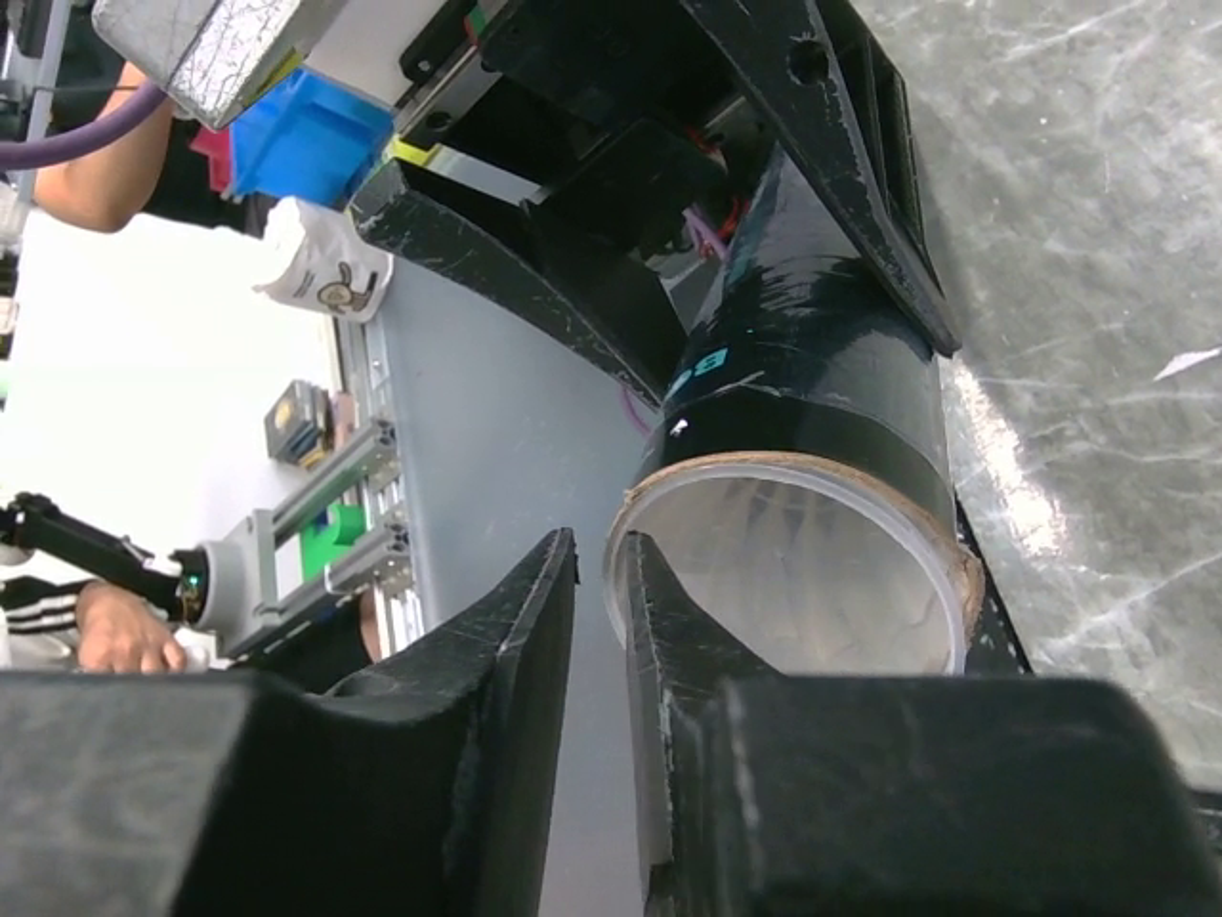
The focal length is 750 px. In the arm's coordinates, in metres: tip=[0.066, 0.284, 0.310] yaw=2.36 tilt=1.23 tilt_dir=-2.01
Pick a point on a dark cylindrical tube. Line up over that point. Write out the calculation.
Dark cylindrical tube: pixel (825, 362)
Going straight down, the gripper lands at: (1051, 591)
Error right in the picture ≈ 0.038 m (measured in the arm's xy plane; from this camera angle, the point appears left of the landing spot)
Error up in the picture ≈ 0.036 m
Picture right, in the arm's axes = (cos(yaw), sin(yaw)) = (cos(2.36), sin(2.36)) = (-0.710, 0.704)
Picture up, in the arm's axes = (-sin(yaw), cos(yaw)) = (-0.704, -0.710)
Move = error right · picture right + error up · picture up = 0.038 · (-0.710, 0.704) + 0.036 · (-0.704, -0.710) = (-0.052, 0.001) m
Goal = tip + move = (0.066, 0.284) + (-0.052, 0.001) = (0.014, 0.285) m
Distance to move = √((-0.052)² + 0.001²) = 0.052 m
Lined up before moving (within 0.02 m)? 0.052 ≥ 0.02, so no
